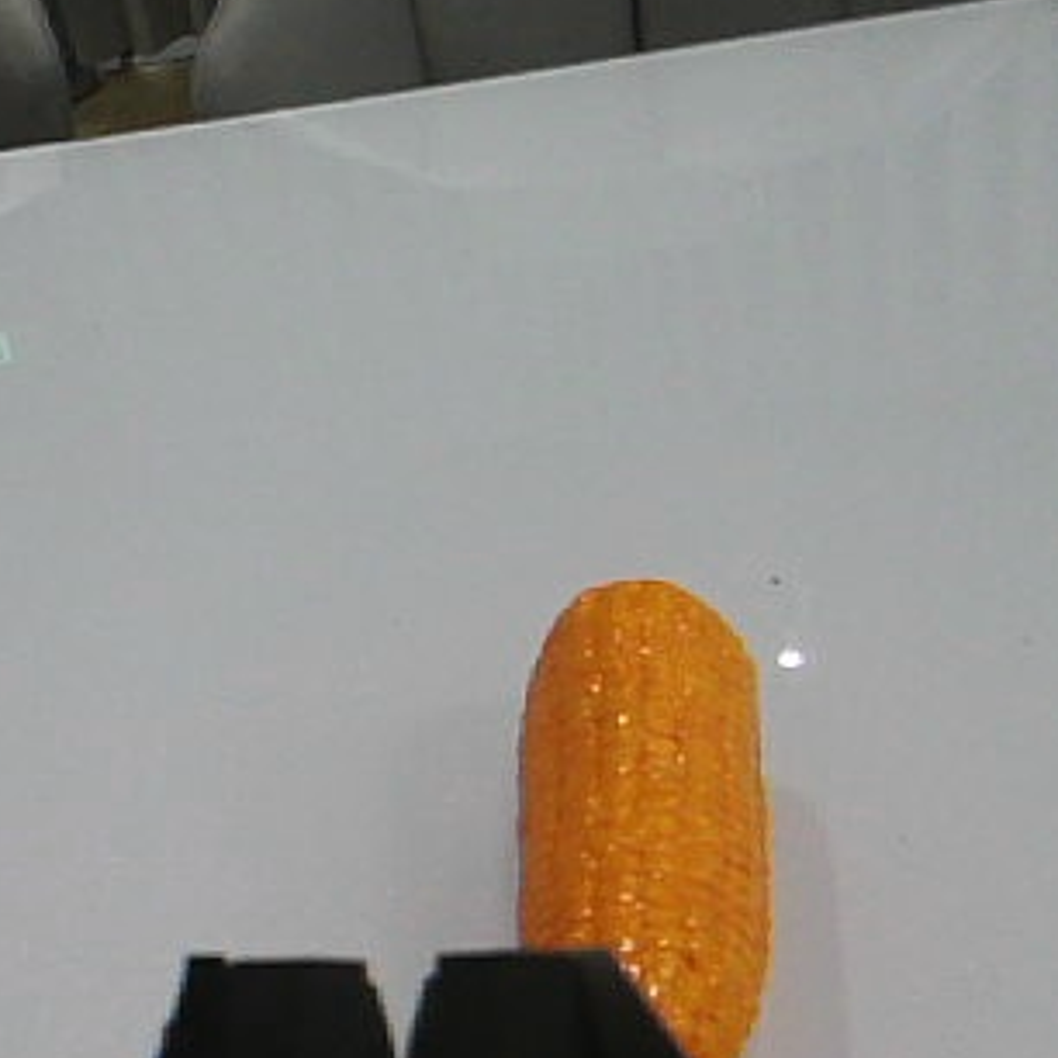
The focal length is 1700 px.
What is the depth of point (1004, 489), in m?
0.452
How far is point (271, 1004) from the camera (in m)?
0.109
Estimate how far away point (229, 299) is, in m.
0.664
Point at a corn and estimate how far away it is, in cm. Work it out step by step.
Location: (644, 834)
Endpoints: (520, 831), (765, 831)
Span in the image = 765 - 520 = 245 px
Physical span ≈ 4.6 cm
Distance from the camera = focal length · physical span / span in the image = 1700 · 4.6 / 245 = 31.9 cm
